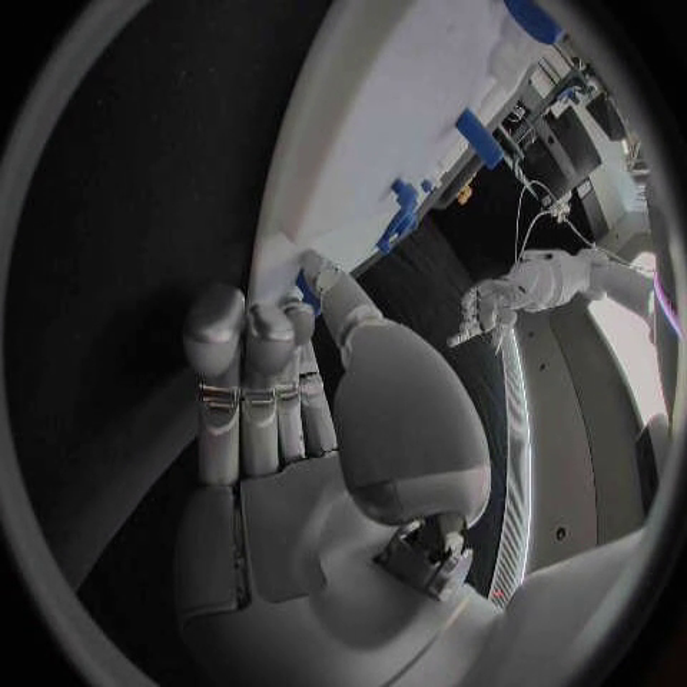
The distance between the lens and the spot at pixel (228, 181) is 4.4 centimetres.
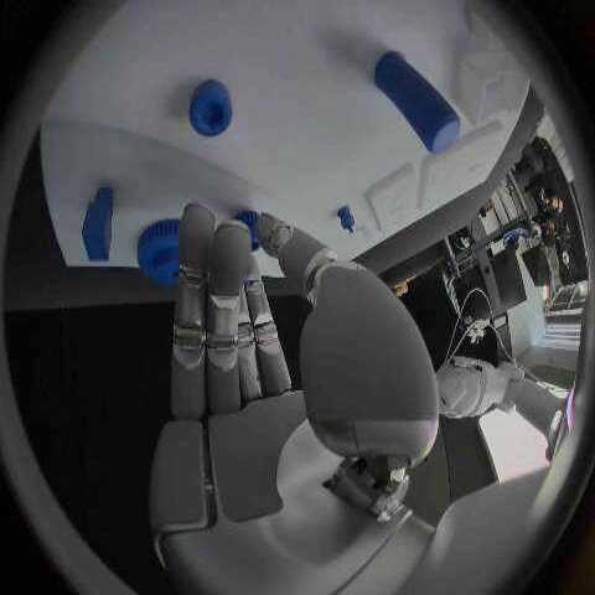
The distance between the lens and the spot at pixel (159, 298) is 18.5 centimetres.
